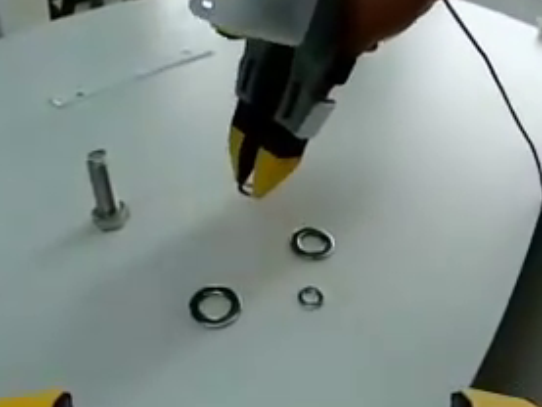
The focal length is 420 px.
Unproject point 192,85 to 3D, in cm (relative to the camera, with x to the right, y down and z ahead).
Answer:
(-11.1, -17.1, 57.2)

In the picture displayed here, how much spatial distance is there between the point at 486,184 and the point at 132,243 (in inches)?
14.55

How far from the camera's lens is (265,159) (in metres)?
0.290

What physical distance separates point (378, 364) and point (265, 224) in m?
0.150

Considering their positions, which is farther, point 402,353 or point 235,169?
point 235,169

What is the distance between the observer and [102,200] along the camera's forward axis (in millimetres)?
315

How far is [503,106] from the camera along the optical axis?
0.619 m

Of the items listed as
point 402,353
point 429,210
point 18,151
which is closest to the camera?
point 402,353

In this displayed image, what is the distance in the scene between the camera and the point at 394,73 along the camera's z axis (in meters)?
0.678

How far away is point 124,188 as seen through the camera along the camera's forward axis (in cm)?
37.2

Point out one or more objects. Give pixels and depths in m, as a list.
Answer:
- bolt (104, 190): 0.310 m

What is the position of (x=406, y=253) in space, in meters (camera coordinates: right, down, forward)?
(0.112, 0.040, 0.327)

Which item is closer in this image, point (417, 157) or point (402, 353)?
point (402, 353)

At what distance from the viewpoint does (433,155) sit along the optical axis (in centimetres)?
45.6

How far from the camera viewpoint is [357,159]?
0.435 metres

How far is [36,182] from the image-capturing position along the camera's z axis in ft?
1.225

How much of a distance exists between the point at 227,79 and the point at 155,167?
252 mm

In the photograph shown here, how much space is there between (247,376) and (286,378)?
0.024 meters
